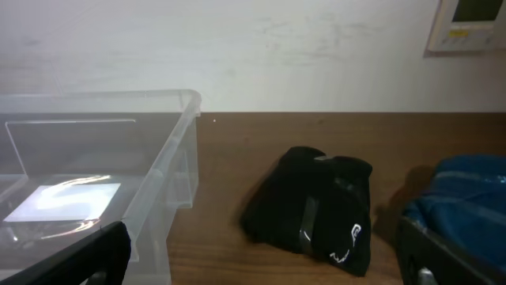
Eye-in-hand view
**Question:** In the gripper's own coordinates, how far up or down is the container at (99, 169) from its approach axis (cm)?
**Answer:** 13.6 down

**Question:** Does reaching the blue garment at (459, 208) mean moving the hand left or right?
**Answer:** right

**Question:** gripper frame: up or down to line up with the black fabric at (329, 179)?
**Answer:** down

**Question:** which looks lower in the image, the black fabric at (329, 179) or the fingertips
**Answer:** the fingertips

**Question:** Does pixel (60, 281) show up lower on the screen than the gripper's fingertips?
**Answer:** yes

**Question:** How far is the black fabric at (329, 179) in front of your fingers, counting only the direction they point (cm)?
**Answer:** 19.1

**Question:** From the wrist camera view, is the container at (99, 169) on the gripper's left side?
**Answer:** yes

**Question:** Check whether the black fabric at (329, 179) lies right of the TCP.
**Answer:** yes

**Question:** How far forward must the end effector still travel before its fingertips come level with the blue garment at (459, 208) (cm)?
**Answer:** 14.1

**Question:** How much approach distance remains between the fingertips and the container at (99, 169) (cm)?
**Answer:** 27.6

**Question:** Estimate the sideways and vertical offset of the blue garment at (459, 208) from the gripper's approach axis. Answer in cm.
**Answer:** 21.6 to the right, 10.2 down

